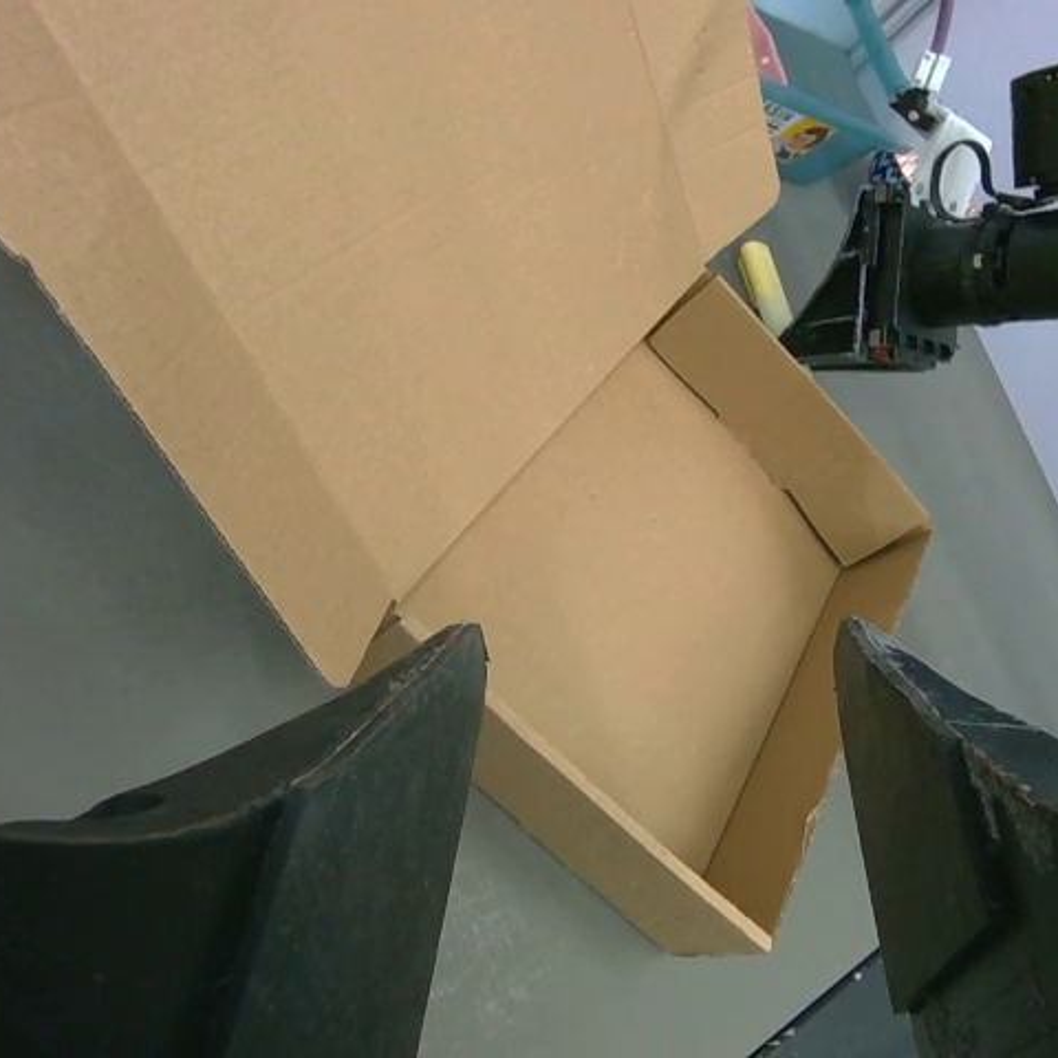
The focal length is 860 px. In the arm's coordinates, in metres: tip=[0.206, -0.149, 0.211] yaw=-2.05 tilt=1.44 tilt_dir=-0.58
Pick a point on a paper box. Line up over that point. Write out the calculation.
Paper box: pixel (366, 247)
Where the gripper would land: (300, 827)
Gap right in the image ~ -0.046 m (measured in the arm's xy plane; from this camera angle, the point appears right of the landing spot)
Gap up in the image ~ 0.144 m
Image right, in the arm's axes = (cos(yaw), sin(yaw)) = (cos(-2.05), sin(-2.05)) = (-0.461, -0.887)
Image up, in the arm's axes = (-sin(yaw), cos(yaw)) = (0.887, -0.461)
Move = gap right * image right + gap up * image up = -0.046 * (-0.461, -0.887) + 0.144 * (0.887, -0.461) = (0.149, -0.026) m
Target = tip + move = (0.206, -0.149) + (0.149, -0.026) = (0.355, -0.175) m
Distance to move = sqrt(0.149**2 + (-0.026)**2) = 0.151 m
Lined up before moving (within 0.02 m)? 0.151 >= 0.02, so no
